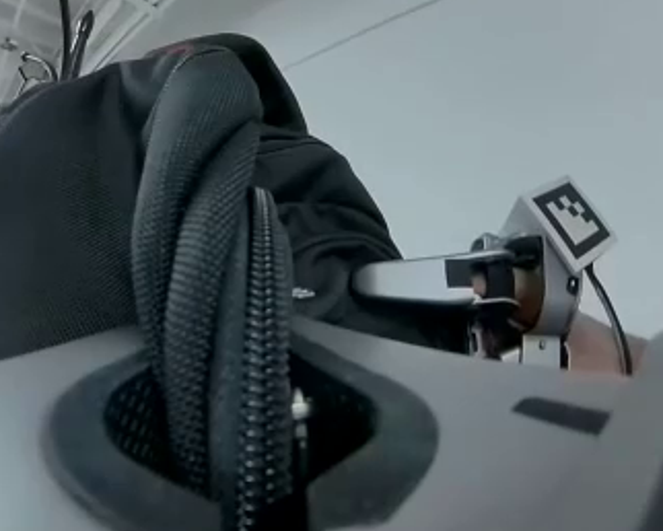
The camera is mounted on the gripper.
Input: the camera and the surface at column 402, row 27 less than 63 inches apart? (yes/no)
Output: yes
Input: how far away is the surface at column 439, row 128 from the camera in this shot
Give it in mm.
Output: 949 millimeters
